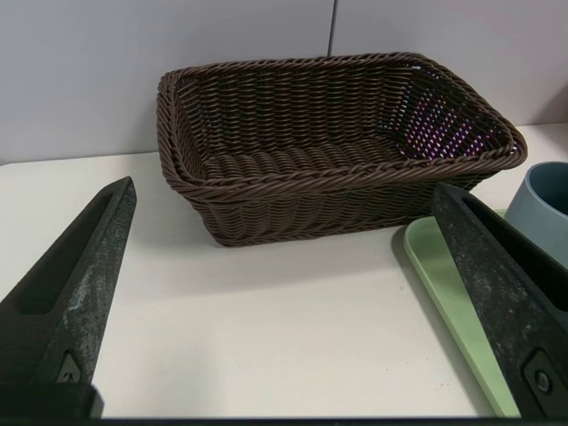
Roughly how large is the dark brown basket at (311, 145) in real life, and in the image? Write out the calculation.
Real size ≈ 29.4 cm
Opposite edges: (161, 161), (511, 125)
Size in the image = √((511 − 161)² + (161 − 125)²) = 352 px
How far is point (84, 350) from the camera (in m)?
0.08
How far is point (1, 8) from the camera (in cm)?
35.9
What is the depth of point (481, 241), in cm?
9.6
